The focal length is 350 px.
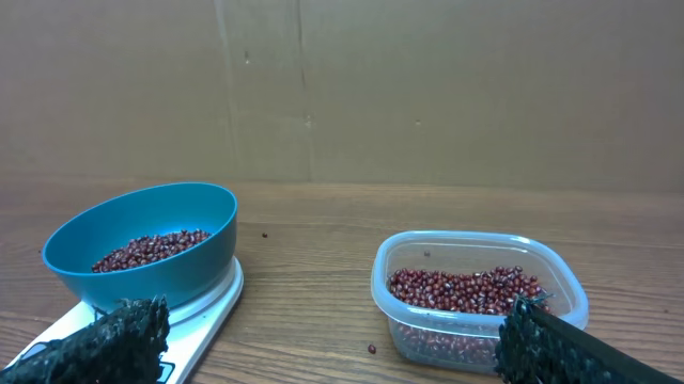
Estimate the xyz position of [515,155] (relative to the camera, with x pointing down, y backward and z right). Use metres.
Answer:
(-0.058, -0.572, 0.293)

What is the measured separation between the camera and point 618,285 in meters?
0.363

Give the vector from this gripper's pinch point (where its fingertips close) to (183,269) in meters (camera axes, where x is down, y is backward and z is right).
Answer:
(0.030, -0.187, -0.127)

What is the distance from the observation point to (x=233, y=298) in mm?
349

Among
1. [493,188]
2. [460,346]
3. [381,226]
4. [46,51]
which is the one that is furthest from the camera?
[46,51]

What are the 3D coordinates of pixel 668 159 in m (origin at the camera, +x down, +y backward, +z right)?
(-0.048, -0.531, 0.509)

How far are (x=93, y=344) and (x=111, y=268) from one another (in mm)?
322

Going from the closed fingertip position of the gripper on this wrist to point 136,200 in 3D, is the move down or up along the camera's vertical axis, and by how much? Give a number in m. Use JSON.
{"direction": "up", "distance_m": 0.024}

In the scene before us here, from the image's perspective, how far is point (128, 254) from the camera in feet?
1.160

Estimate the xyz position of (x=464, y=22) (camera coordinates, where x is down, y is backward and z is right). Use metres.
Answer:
(-0.249, -0.511, 0.186)

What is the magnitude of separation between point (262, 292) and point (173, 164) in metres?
0.435

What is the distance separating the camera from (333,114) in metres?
0.601

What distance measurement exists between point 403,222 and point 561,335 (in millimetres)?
435

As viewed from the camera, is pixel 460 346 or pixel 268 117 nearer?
pixel 460 346

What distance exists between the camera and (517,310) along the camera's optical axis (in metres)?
0.091

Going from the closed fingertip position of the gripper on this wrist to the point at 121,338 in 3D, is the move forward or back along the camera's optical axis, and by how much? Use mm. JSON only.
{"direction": "back", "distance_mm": 21}

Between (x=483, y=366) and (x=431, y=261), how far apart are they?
10.2 cm

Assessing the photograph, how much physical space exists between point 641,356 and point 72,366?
1.276 ft

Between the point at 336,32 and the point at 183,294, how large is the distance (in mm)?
443

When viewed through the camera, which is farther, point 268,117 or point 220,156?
point 220,156

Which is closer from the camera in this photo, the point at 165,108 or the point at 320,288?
the point at 320,288

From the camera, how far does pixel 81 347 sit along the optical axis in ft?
0.210

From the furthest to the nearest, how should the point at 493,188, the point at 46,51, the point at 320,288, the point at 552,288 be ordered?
the point at 46,51 → the point at 493,188 → the point at 320,288 → the point at 552,288

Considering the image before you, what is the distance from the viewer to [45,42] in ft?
2.109

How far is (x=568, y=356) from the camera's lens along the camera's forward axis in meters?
0.071

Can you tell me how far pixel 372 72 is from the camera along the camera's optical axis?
0.562 metres

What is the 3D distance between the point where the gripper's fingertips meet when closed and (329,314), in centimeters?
26.7
